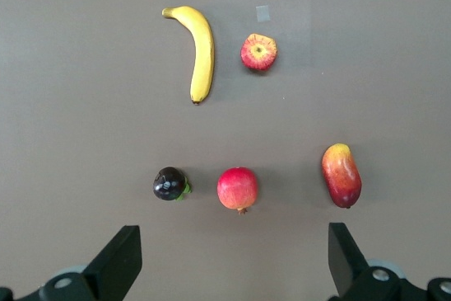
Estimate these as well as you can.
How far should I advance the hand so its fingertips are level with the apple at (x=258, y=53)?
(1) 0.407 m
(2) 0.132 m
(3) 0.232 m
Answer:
1
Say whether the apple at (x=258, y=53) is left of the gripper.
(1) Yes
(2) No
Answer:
2
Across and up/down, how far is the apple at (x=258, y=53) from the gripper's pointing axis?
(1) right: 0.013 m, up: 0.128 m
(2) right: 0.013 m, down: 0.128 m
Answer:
1
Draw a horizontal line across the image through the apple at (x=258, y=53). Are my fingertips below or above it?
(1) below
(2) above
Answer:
1
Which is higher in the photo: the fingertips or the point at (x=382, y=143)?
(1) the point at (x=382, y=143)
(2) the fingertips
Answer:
1
